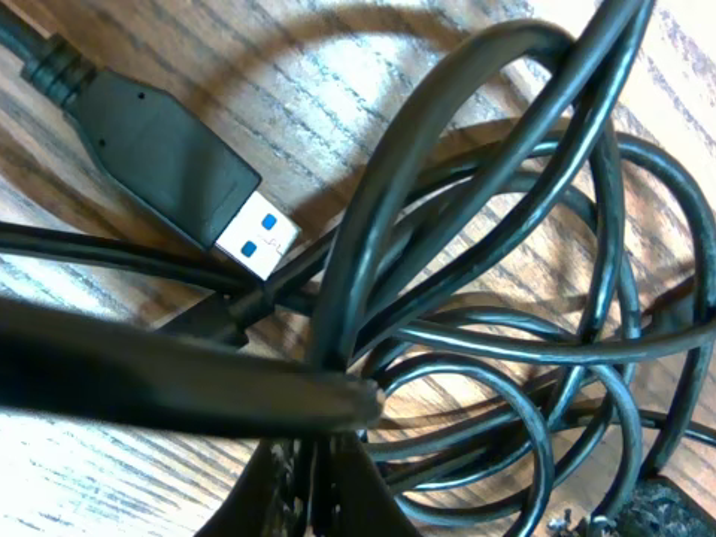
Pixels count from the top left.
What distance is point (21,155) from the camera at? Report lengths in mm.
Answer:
74 mm
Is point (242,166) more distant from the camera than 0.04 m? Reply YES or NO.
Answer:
YES
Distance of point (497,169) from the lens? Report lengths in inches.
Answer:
3.0 in
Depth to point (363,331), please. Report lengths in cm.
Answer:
9.1 cm
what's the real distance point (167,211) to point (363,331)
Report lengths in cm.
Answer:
4.1 cm
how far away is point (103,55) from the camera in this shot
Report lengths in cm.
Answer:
7.2 cm
